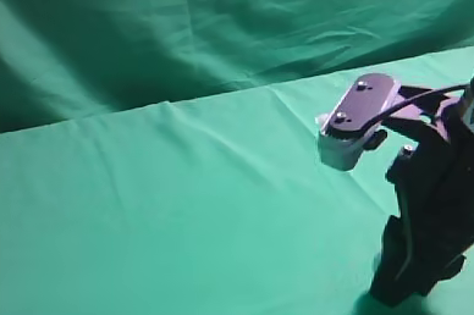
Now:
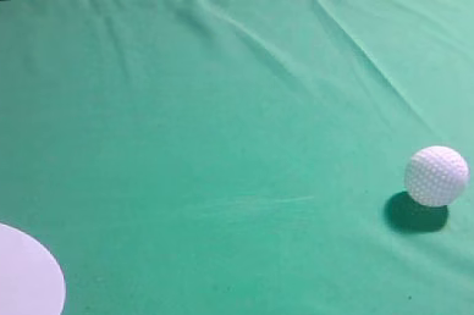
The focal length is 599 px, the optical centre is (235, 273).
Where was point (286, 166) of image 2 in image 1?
[265, 269]
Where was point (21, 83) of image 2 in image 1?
[25, 216]
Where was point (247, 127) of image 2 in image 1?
[227, 234]
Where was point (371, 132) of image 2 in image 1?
[338, 226]
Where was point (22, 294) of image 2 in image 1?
out of view
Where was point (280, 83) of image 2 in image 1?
[253, 187]
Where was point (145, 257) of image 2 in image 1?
out of view
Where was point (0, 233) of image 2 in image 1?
out of view
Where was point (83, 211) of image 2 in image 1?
out of view
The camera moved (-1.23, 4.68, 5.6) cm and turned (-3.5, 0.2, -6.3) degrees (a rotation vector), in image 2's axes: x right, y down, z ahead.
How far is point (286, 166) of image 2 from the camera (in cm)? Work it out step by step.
In image 1: (265, 269)
Lens distortion: small
With the camera's turn undone = (265, 269) rotated by (3.5, -0.2, 6.3) degrees = (265, 236)
Disparity in y = 236 - 166 = 70 px
Pixels from centre = 236 - 273 = -37 px
Depth = (focal length * move down - pixels from centre * move ahead) / disparity = (599 * 4.68 - (-37) * 5.6) / 70 = (2803.32 - (-207.2)) / 70 = 3010.52 / 70 = 43.0 cm
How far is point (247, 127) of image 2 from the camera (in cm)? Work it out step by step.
In image 1: (227, 234)
Lens distortion: small
With the camera's turn undone = (227, 234) rotated by (3.5, -0.2, 6.3) degrees = (231, 196)
Disparity in y = 196 - 127 = 69 px
Pixels from centre = 196 - 273 = -77 px
Depth = (focal length * move down - pixels from centre * move ahead) / disparity = (599 * 4.68 - (-77) * 5.6) / 69 = (2803.32 - (-431.2)) / 69 = 3234.52 / 69 = 46.9 cm
